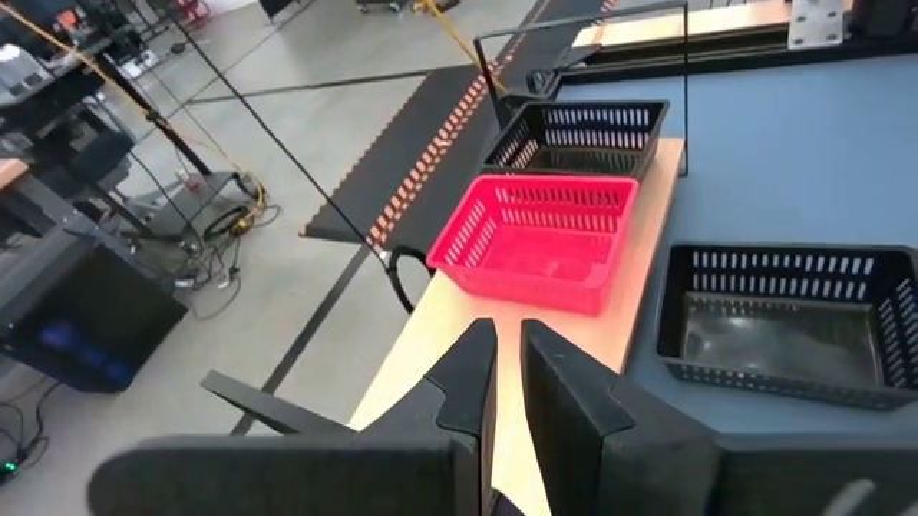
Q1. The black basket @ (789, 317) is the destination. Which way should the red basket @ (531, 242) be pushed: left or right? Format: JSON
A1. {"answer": "right"}

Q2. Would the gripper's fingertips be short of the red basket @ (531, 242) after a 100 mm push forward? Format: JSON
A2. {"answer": true}

